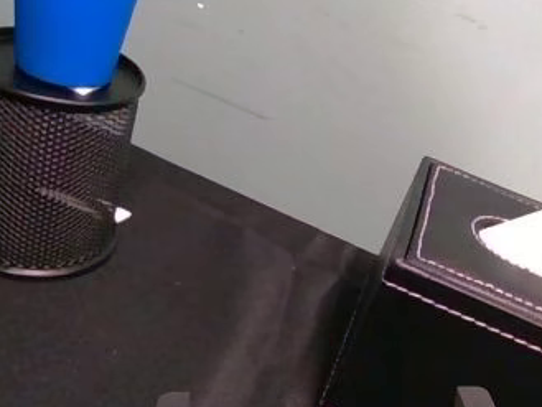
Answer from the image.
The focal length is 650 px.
The surface at (162,93) lies at a distance from the surface at (242,259) of about 42.2 cm.
The depth of the surface at (269,7) is 67.3 cm.
The surface at (269,7) lies at a distance from the surface at (411,154) of about 21.3 cm.
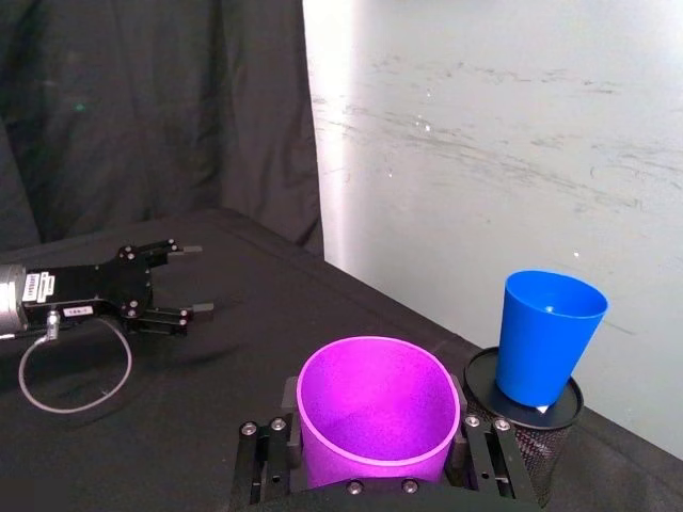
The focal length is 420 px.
The surface at (131,123) lies at a distance from the surface at (361,244) of about 57.0 cm.
The depth of the surface at (17,491) is 32.5 cm.
The surface at (654,112) lies at a distance from the surface at (370,205) of about 57.1 cm.
